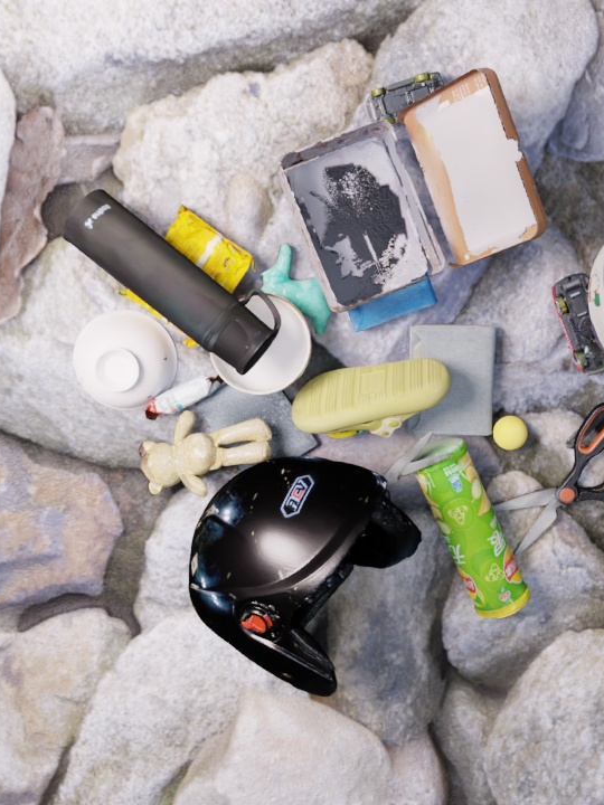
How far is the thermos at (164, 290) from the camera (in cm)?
110.0
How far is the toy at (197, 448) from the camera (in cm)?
118.0
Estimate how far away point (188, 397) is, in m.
1.163
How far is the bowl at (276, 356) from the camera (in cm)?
115.2
